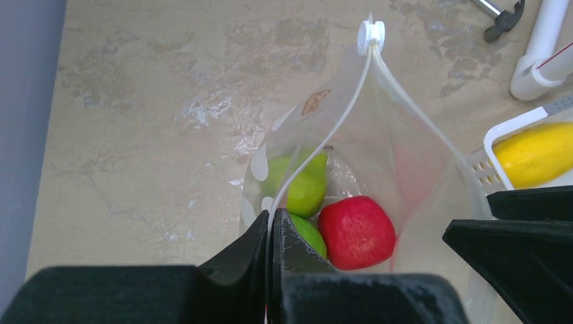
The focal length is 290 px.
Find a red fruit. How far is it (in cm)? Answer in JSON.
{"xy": [357, 231], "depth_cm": 26.7}
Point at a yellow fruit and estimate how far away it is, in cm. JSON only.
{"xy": [534, 154], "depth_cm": 27.0}
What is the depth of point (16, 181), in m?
0.380
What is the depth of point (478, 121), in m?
0.346
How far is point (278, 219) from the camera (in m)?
0.122
